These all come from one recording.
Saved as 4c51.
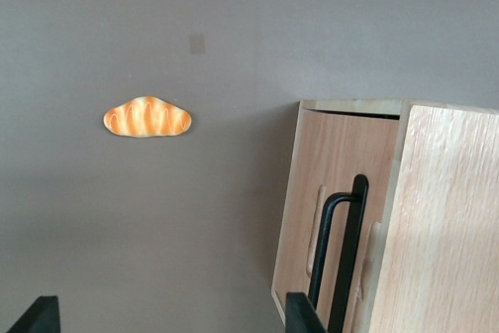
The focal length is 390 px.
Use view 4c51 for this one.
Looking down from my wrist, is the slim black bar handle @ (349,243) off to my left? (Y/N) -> N
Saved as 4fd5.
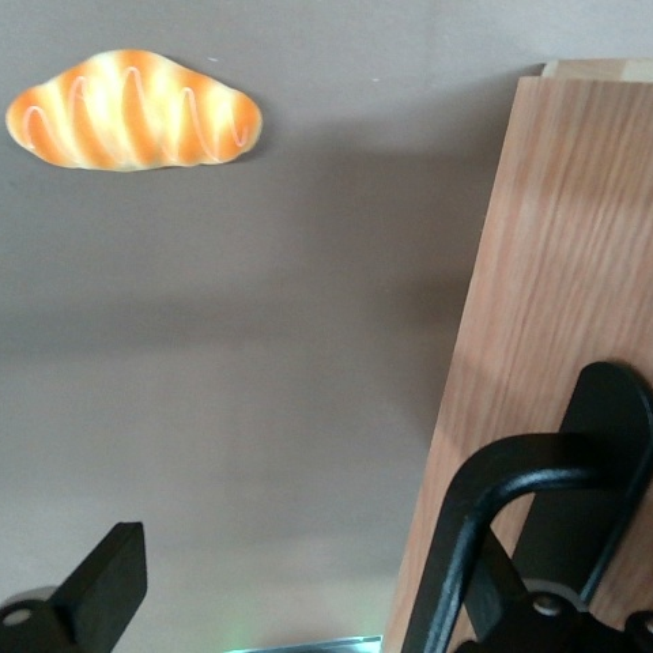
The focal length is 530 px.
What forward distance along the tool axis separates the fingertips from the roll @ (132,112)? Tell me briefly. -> About 142 millimetres along the axis.
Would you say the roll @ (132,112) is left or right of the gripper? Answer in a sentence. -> I'm going with left.
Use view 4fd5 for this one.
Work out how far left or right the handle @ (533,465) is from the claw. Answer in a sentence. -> That's 60 millimetres right.
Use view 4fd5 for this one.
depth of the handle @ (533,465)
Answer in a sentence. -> The handle @ (533,465) sits about 128 millimetres away.
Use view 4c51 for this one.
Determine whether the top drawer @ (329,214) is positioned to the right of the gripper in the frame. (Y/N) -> Y
